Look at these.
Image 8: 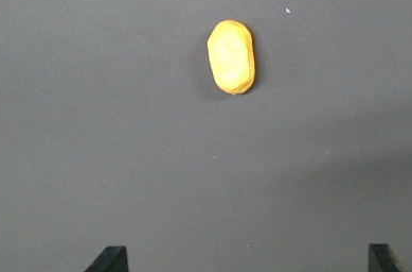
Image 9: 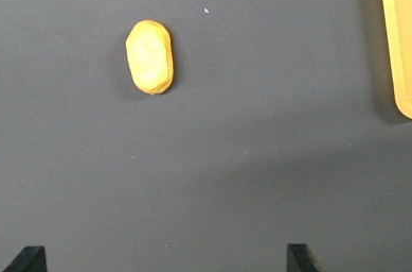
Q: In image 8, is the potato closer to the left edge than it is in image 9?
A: no
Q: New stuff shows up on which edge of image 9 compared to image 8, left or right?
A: right
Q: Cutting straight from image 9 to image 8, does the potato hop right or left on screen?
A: right
